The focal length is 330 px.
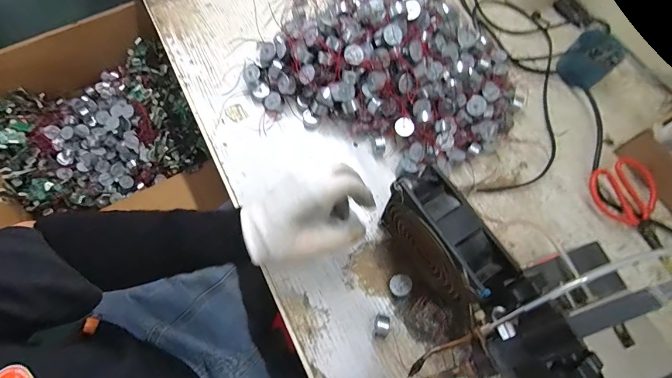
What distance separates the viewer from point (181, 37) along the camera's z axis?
1.596 ft

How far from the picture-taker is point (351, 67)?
1.344 feet

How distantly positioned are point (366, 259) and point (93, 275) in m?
0.292

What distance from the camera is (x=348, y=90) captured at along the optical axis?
40.3cm

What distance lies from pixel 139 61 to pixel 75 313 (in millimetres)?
458

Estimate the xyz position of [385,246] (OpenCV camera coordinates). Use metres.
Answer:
(0.058, 0.068, 0.387)

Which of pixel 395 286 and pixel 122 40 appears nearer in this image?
pixel 395 286

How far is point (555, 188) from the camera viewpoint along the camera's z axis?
42.5cm

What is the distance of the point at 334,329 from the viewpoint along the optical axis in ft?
1.165

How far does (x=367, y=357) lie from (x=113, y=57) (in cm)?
67.6

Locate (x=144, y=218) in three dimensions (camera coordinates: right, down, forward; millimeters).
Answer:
(-204, 31, 349)

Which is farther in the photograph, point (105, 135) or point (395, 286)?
point (105, 135)

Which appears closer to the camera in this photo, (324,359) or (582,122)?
(324,359)

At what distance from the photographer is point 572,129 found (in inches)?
17.88

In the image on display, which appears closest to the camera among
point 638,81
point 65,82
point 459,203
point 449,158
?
point 459,203

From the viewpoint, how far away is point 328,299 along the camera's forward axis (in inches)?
14.42

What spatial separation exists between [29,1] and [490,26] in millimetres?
2024

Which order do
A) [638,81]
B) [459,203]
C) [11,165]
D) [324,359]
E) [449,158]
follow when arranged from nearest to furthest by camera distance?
1. [459,203]
2. [324,359]
3. [449,158]
4. [638,81]
5. [11,165]

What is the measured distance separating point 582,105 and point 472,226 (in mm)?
337

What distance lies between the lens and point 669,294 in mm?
195

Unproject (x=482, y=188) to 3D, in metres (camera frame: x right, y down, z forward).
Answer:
(0.188, 0.000, 0.421)

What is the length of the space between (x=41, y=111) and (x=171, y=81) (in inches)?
9.69

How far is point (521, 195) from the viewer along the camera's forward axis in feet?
1.371
